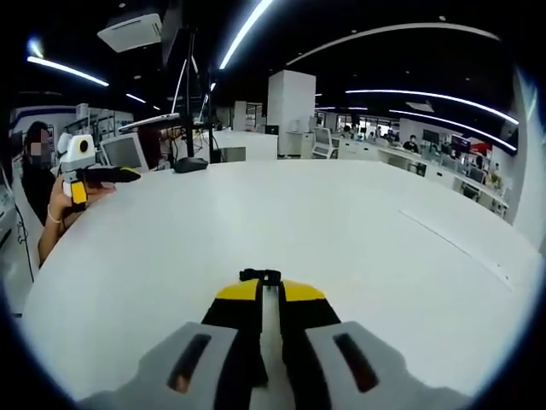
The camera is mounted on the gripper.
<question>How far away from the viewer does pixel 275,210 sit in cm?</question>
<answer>25.7</answer>
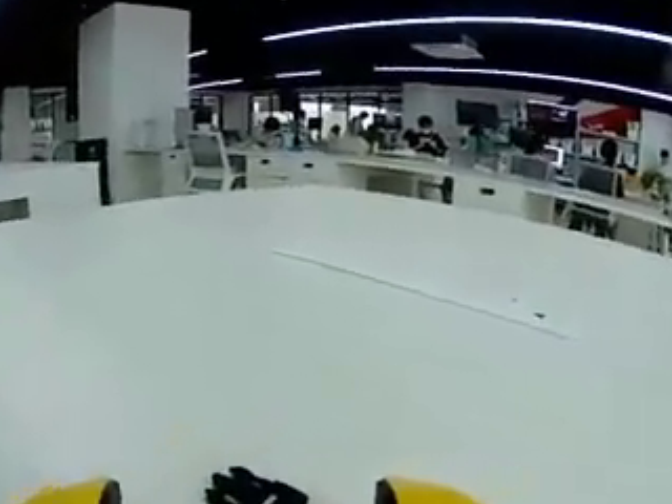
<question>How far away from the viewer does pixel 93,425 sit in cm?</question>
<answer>15.0</answer>
